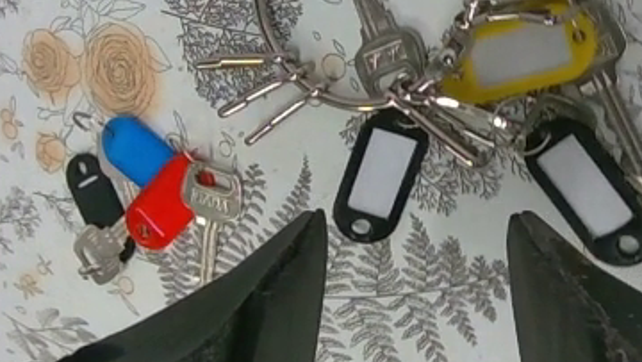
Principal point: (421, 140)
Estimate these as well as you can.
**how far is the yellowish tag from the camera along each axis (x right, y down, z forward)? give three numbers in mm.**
(27, -23, 203)

